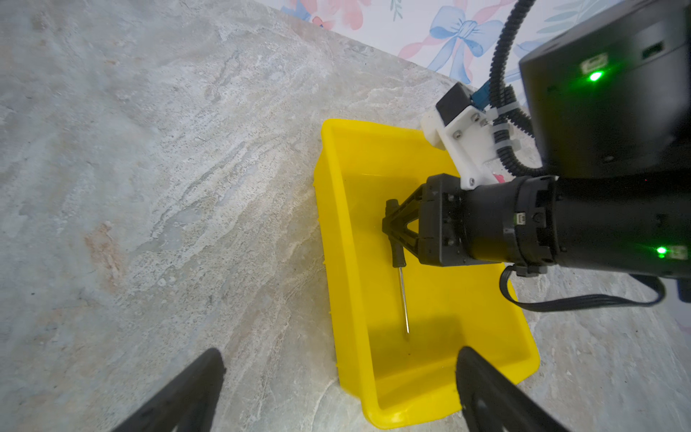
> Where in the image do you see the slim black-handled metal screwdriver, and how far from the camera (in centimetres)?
(401, 278), 27.9 cm
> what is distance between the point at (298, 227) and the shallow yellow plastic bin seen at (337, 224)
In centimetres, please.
Approximately 7.2 cm
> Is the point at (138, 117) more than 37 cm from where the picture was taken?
No
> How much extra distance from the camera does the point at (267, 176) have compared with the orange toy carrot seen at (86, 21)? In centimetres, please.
No orange toy carrot in view, so I can't say.
